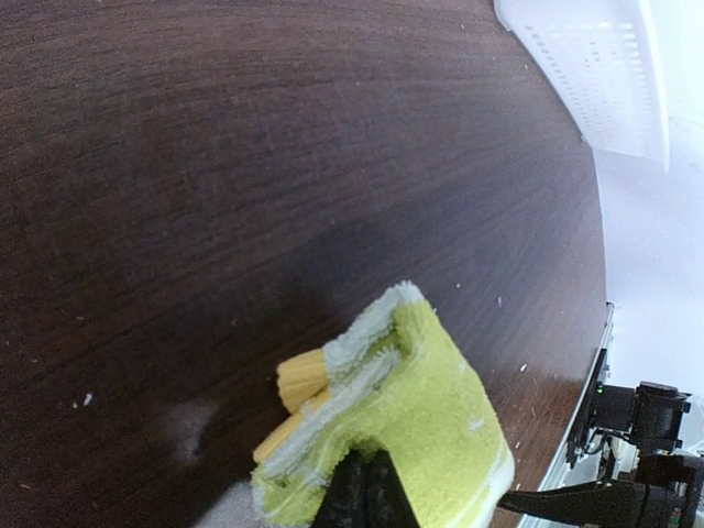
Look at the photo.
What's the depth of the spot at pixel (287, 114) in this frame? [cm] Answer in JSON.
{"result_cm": 10.1}
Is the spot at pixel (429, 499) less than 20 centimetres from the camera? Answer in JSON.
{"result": true}
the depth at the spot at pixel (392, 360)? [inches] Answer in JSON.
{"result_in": 3.5}
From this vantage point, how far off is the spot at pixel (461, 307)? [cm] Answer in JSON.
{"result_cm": 17.1}
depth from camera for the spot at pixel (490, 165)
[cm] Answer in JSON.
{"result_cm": 19.1}
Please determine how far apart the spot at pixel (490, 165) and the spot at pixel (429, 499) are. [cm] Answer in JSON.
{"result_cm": 16.8}
